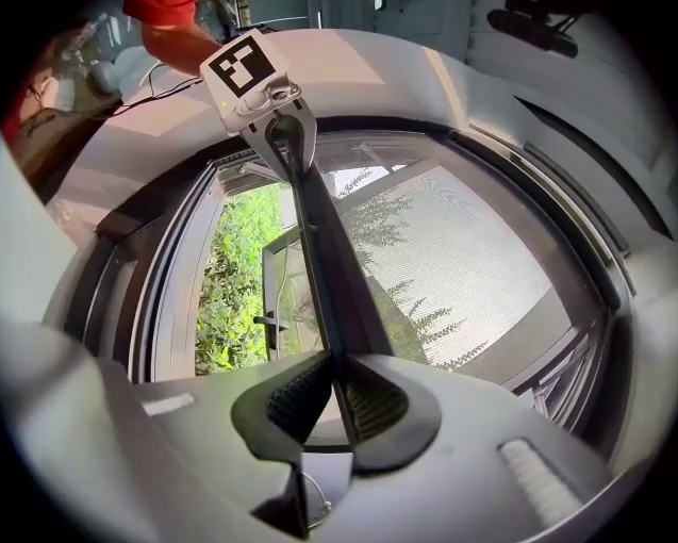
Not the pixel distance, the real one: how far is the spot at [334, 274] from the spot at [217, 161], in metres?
roughly 0.454 m

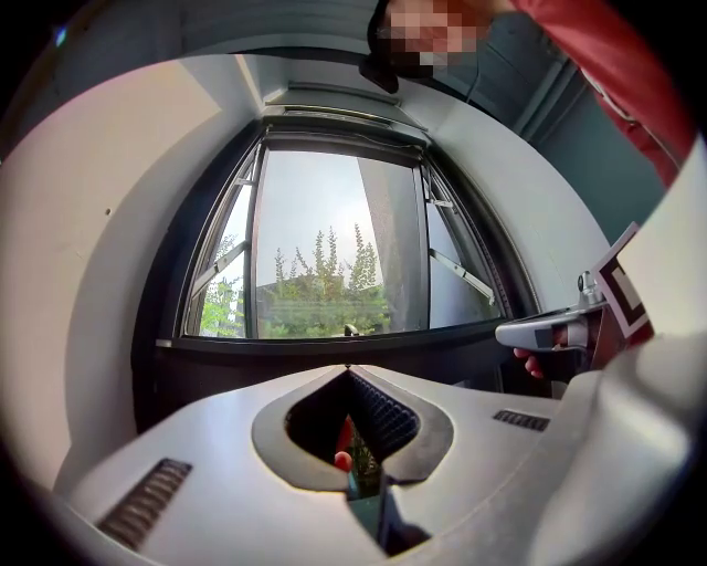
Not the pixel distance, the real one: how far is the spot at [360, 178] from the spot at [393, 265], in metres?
roughly 0.385 m

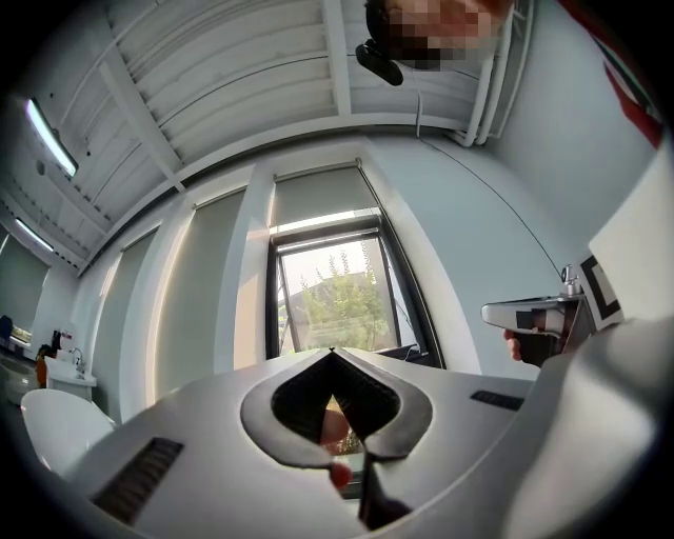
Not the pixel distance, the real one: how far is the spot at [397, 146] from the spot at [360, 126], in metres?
roughly 0.452 m

